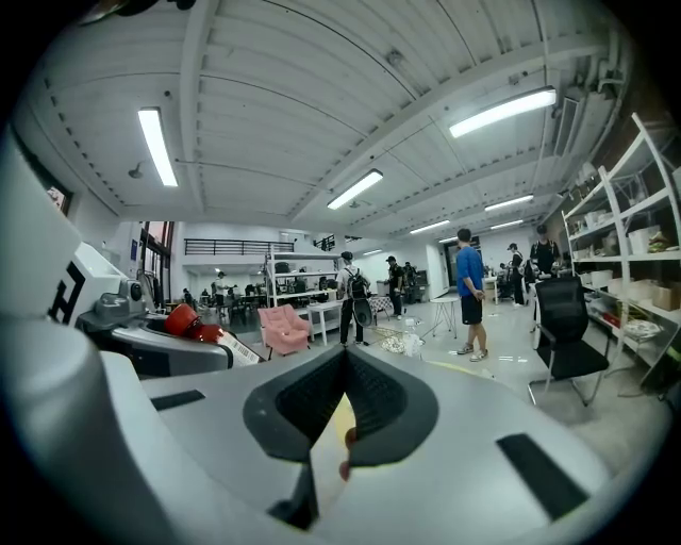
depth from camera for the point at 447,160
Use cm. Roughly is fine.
203 cm

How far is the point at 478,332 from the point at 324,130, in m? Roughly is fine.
3.05 m

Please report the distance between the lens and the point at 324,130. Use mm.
1518 mm

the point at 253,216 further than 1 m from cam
Yes

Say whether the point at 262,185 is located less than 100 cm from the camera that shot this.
No

